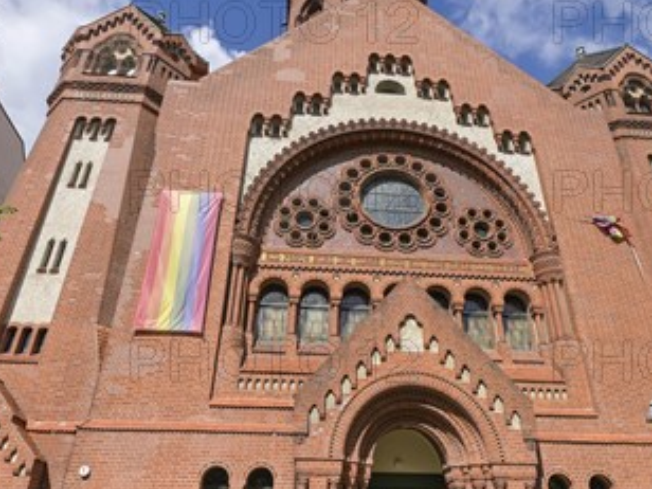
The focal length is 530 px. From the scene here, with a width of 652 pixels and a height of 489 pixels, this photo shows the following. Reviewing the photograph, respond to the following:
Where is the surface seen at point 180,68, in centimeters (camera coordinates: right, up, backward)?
(-595, 726, -2205)

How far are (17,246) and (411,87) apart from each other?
14.9 meters

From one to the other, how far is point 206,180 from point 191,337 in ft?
17.8

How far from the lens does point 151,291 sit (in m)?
15.2

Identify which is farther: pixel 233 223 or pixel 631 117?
pixel 631 117

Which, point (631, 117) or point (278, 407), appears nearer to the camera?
point (278, 407)

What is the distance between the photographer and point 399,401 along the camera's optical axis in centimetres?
1371

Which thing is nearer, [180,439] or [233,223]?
[180,439]

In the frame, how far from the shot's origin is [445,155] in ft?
65.2

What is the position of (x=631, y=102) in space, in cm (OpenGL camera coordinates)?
(1322, 612, -2261)

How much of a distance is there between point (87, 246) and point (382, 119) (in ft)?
36.1

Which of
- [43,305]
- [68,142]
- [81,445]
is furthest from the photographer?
[68,142]

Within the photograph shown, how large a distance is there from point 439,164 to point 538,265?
205 inches

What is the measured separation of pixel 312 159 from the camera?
752 inches

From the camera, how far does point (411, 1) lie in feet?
75.3

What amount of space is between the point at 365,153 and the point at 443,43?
656cm

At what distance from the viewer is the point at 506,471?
509 inches

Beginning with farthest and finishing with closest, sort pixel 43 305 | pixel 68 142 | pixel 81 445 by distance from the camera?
1. pixel 68 142
2. pixel 43 305
3. pixel 81 445

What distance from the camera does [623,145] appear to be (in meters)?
20.8

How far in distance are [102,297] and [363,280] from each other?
7803mm

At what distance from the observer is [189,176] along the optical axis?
57.3 ft

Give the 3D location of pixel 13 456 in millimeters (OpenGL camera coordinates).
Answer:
(-7286, -4949, -12494)

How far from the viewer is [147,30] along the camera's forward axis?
2197 centimetres
